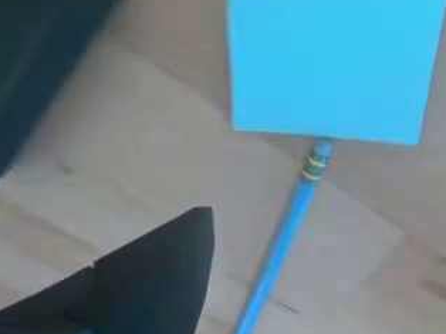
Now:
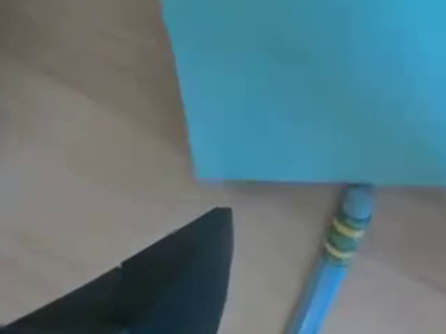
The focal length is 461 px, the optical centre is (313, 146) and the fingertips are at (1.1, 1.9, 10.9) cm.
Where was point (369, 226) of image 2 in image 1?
[329, 161]
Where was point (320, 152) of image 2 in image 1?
[303, 111]
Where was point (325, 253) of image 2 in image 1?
[303, 177]
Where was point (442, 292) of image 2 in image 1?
[370, 207]
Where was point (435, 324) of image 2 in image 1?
[367, 230]
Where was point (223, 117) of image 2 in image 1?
[255, 89]
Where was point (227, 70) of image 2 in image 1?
[260, 63]
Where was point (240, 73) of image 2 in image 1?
[266, 65]
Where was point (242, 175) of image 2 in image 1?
[259, 128]
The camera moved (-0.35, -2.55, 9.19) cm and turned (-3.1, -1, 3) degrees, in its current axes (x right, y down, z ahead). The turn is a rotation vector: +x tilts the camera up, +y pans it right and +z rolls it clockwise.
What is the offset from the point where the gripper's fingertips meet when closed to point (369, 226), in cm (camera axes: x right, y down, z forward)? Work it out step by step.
In image 1: (329, 161)
Lens distortion: small
Without the rotation = (329, 161) rotated by (3.1, 1, -3) degrees = (337, 135)
Parallax in y = 135 - 226 = -91 px
Pixels from centre = 135 - 146 = -11 px
Depth = (focal length × move down - pixels from centre × move ahead) / parallax = (461 × (-2.55) - (-11) × 9.19) / (-91) = (-1175.55 - (-101.09)) / (-91) = -1074.46 / (-91) = 11.8 cm
Right of the camera = (x - centre x) × depth / focal length = (369 - 313) × 11.8 / 461 = 1.4 cm
Down from the camera = (y - centre y) × depth / focal length = (226 - 146) × 11.8 / 461 = 2.0 cm
From the fingertips = (right, down, depth) - fingertips = (1.4, 2.0, 11.8) - (1.1, 1.9, 10.9) = (0.3, 0.1, 0.9) cm
Would the fingertips close on that exact spot? maybe
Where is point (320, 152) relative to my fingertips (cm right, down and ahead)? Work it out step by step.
In image 1: (303, 111)
Lens distortion: small
Without the rotation = (303, 111) rotated by (3.1, 1, -3) degrees = (309, 86)
Parallax in y = 86 - 152 = -66 px
Pixels from centre = 86 - 146 = -60 px
Depth = (focal length × move down - pixels from centre × move ahead) / parallax = (461 × (-2.55) - (-60) × 9.19) / (-66) = (-1175.55 - (-551.4)) / (-66) = -624.15 / (-66) = 9.5 cm
Right of the camera = (x - centre x) × depth / focal length = (320 - 313) × 9.5 / 461 = 0.1 cm
Down from the camera = (y - centre y) × depth / focal length = (152 - 146) × 9.5 / 461 = 0.1 cm
From the fingertips = (right, down, depth) - fingertips = (0.1, 0.1, 9.5) - (1.1, 1.9, 10.9) = (-1.0, -1.8, -1.4) cm
Would the fingertips close on that exact spot? no
